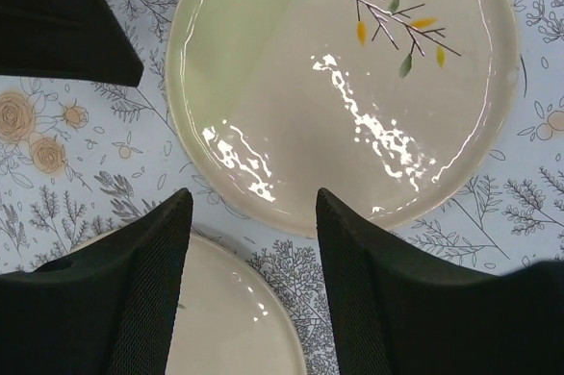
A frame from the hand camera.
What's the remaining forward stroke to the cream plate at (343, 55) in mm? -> 119
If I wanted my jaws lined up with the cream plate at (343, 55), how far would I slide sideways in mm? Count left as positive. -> -56
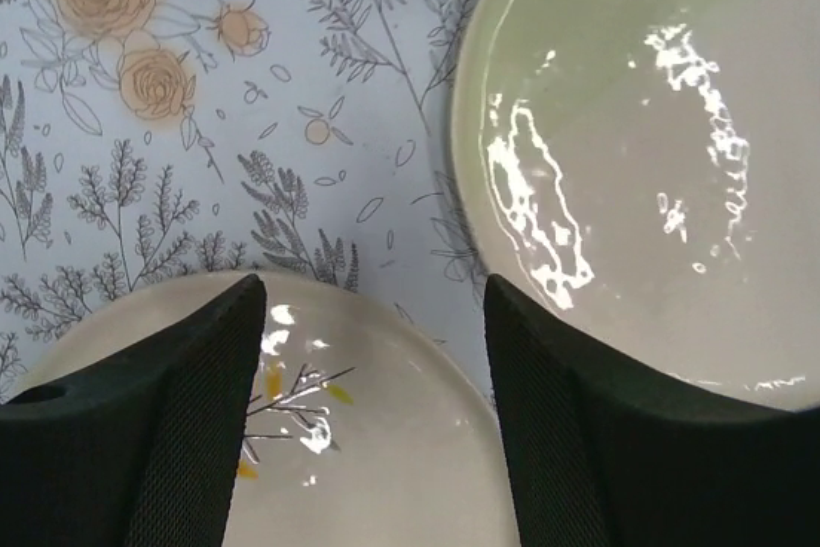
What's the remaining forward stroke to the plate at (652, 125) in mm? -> 80
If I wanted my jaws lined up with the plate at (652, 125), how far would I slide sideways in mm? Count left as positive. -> -101
